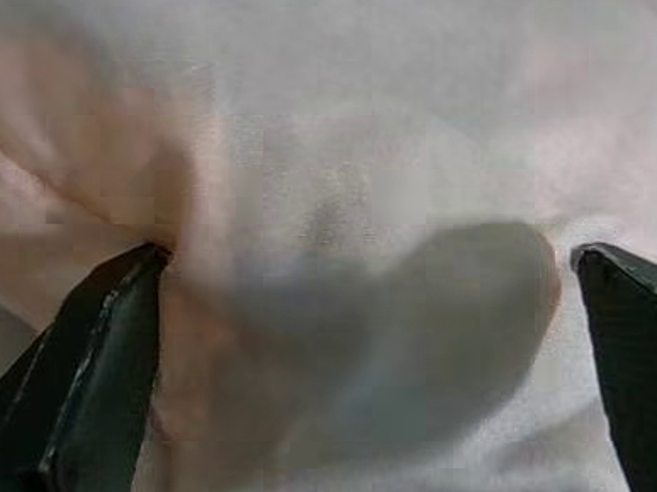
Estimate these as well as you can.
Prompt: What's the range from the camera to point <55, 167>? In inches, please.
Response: 4.0 inches.

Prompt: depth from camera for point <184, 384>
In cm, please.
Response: 10.9 centimeters.

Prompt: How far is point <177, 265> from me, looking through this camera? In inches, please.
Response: 3.9 inches.

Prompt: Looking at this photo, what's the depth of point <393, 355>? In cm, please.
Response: 10.7 centimeters.

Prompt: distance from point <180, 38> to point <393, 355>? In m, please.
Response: 0.056 meters.

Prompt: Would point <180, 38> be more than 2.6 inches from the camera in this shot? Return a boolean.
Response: True

